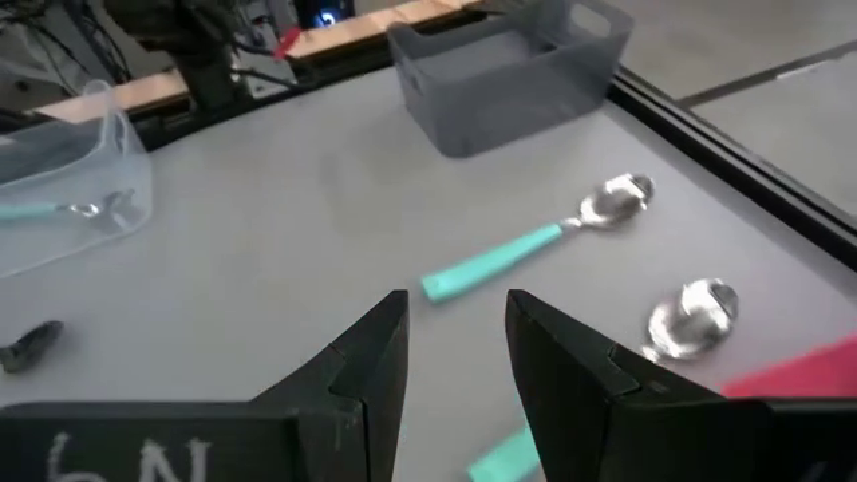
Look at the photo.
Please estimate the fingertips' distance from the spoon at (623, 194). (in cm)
Approx. 26.1 centimetres
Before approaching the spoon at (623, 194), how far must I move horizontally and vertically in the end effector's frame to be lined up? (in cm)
Right: 13.7 centimetres, down: 2.8 centimetres
